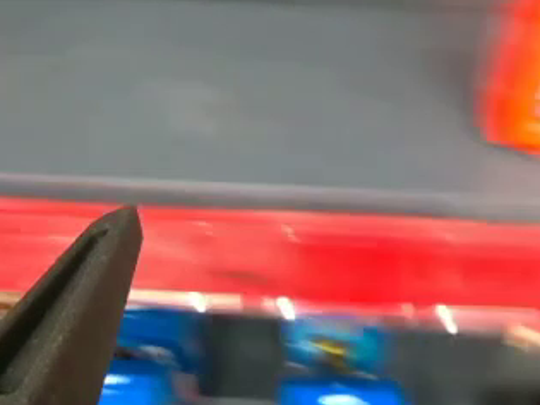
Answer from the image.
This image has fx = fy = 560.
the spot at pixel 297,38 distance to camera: 0.271 m
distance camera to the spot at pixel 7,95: 0.259 m
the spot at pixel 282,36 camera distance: 0.273 m
